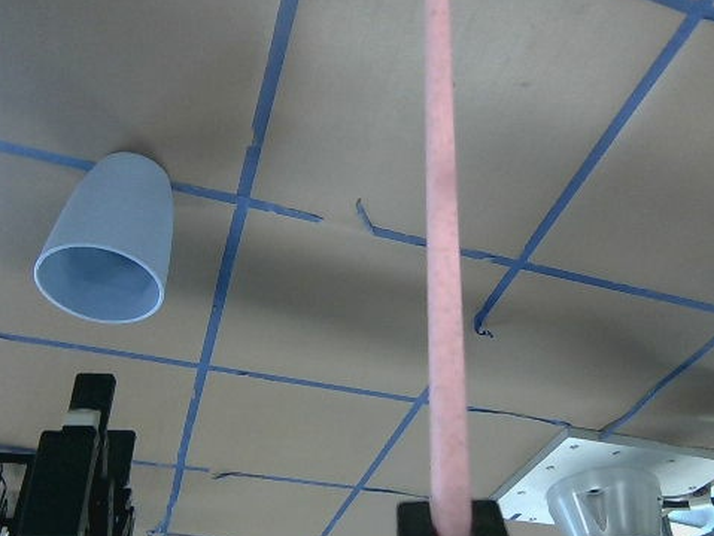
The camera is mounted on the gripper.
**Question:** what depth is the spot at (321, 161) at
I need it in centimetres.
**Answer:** roughly 51.3 cm

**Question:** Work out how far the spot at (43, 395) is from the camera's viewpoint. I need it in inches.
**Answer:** roughly 29.7 in

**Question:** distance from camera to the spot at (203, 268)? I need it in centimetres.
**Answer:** roughly 60.2 cm

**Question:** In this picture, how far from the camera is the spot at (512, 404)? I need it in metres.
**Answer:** roughly 0.775 m

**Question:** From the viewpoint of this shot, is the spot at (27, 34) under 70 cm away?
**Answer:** yep

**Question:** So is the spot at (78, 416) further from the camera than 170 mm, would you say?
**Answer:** yep

